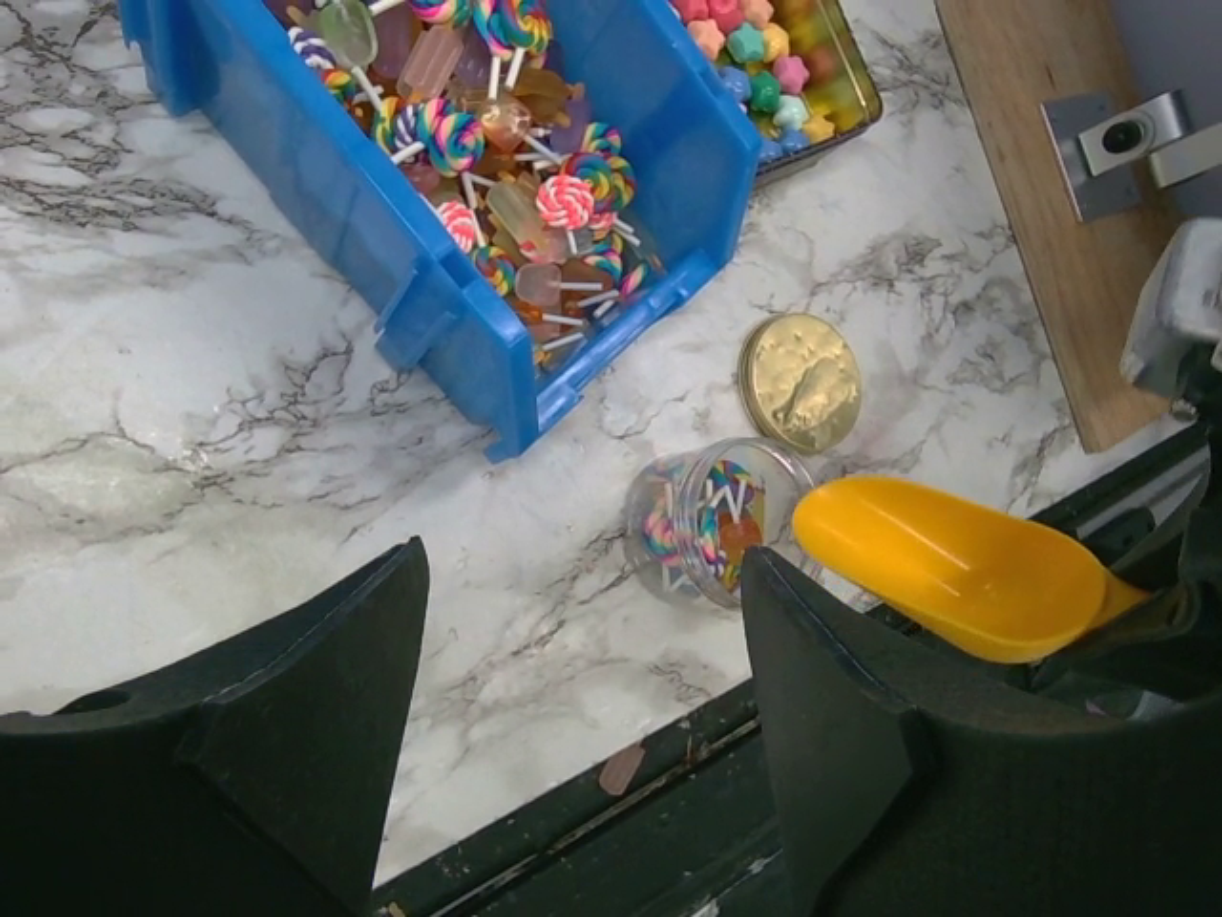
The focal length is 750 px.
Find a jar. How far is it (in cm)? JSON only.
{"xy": [718, 501], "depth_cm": 36.0}
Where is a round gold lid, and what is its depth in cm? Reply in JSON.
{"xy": [799, 373], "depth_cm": 43.7}
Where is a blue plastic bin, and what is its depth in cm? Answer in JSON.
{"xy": [218, 56], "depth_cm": 26.0}
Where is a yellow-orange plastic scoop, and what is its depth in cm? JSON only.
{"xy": [999, 583], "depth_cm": 31.0}
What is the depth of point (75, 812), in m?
0.053
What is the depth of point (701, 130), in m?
0.312
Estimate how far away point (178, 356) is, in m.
0.301
